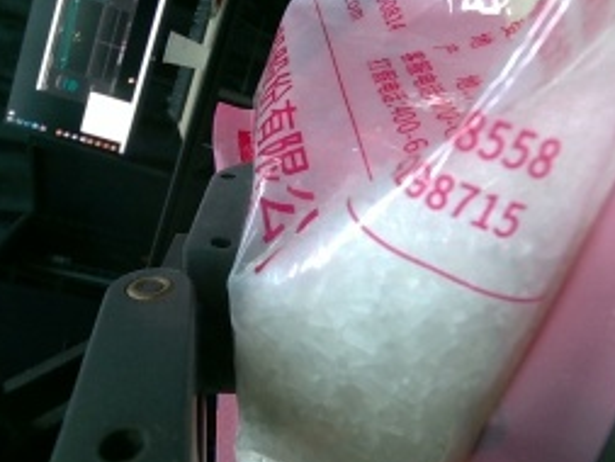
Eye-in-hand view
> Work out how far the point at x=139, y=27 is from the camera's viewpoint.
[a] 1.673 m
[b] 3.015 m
a
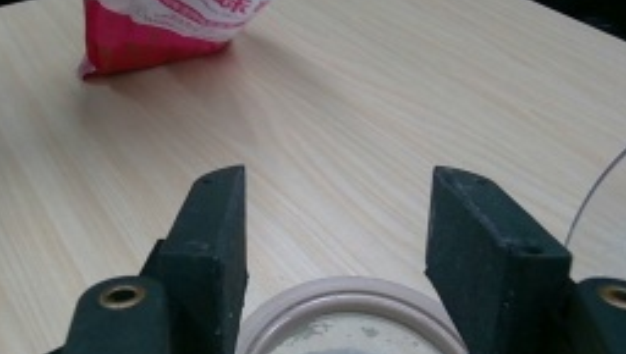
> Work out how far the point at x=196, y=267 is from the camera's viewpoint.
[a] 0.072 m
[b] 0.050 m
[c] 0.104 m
a
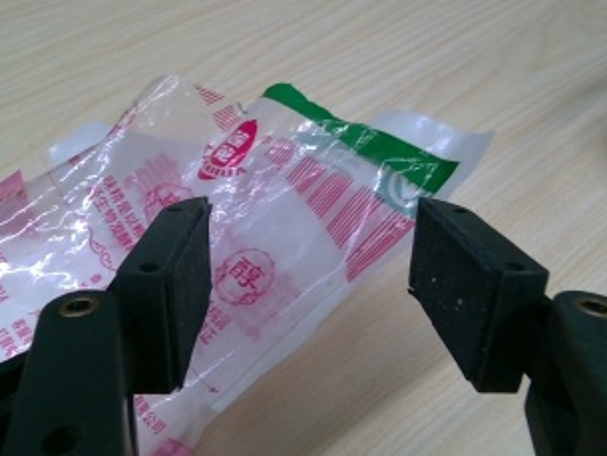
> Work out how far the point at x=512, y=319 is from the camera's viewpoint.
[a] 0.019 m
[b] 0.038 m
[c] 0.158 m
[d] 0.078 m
d
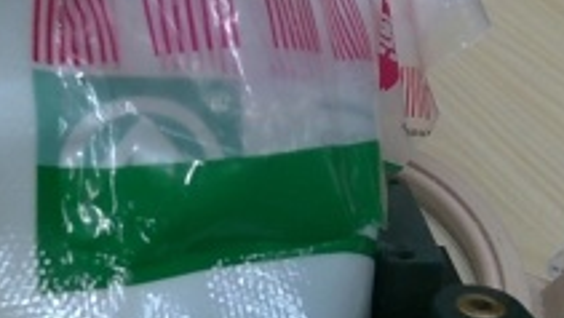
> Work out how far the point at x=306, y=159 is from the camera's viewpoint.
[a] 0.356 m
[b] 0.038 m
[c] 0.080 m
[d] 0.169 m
c
